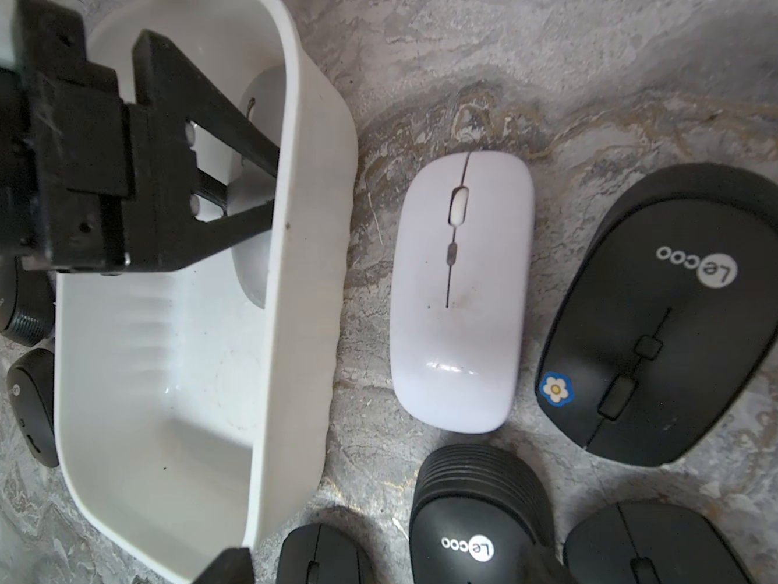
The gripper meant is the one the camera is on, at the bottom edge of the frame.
**What is the separation between the fingertips and the big black mouse seen at (668,315), in cm? Tell me briefly.**
10.9 centimeters from the fingertips.

**How far above or below the gripper's pointing line does the white mouse seen at (461,290) sit in the in-hand camera, in cm? Answer in a sentence.**
The white mouse seen at (461,290) is 3.6 centimeters up.

**What advance is still needed to bring the fingertips level with the white mouse seen at (461,290), in cm? Answer in a sentence.**
That'd be 8.6 centimeters.

